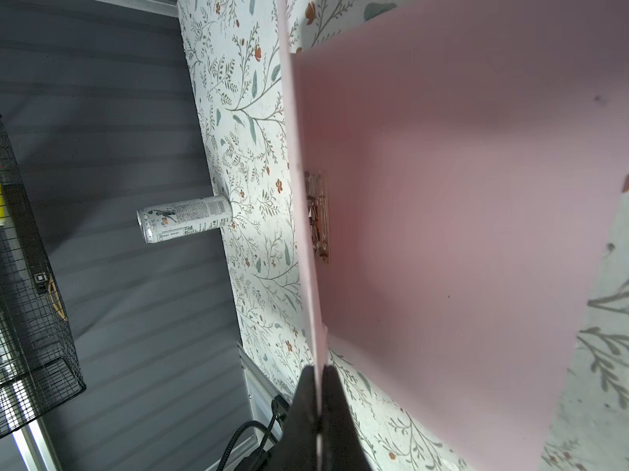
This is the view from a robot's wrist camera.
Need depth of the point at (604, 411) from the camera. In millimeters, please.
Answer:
134mm.
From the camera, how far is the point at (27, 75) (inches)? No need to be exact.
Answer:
17in.
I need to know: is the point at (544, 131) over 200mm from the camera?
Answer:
No.
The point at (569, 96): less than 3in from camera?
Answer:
No.
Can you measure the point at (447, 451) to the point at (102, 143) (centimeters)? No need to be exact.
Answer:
66cm.
